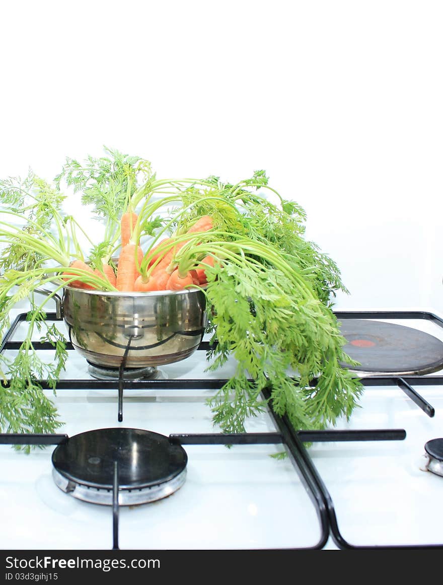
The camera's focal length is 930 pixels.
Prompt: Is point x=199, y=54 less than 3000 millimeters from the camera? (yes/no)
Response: Yes.

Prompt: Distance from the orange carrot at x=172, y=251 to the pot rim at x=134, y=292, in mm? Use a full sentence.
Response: The straight-line distance between the pot rim at x=134, y=292 and the orange carrot at x=172, y=251 is 115 millimeters.

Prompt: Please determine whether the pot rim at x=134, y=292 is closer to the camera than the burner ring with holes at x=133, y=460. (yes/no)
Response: No.

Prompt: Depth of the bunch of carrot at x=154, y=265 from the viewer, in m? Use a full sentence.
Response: From where the picture was taken, the bunch of carrot at x=154, y=265 is about 1.099 meters away.

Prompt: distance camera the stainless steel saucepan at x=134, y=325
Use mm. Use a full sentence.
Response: The distance between the lens and the stainless steel saucepan at x=134, y=325 is 1001 millimeters.

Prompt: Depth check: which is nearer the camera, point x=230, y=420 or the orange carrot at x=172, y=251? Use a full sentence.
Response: Comparing point x=230, y=420 and the orange carrot at x=172, y=251, the smaller distance from the camera belongs to point x=230, y=420.

